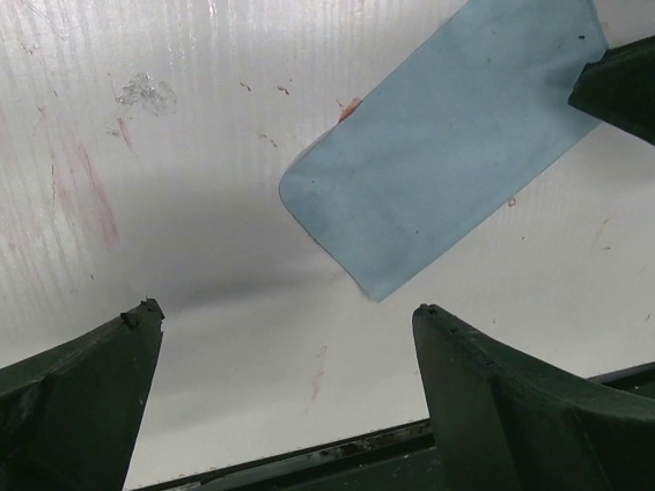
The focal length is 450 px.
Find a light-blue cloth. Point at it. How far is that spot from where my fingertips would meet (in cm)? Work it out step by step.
Where the fingertips would meet: pixel (289, 315), depth: about 14.9 cm
Light-blue cloth: pixel (471, 118), depth: about 18.1 cm
Ahead = object depth - fingertip depth = 18.1 - 14.9 = 3.2 cm
Right of the fingertips: about 7.2 cm
Down from the fingertips: about -7.5 cm
Straight-line distance = sqrt(ahead^2 + right^2 + down^2) = sqrt(3.2^2 + 7.2^2 + (-7.5)^2) = 10.9 cm
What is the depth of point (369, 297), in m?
0.200
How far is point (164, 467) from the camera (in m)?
0.206
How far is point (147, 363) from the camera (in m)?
0.137
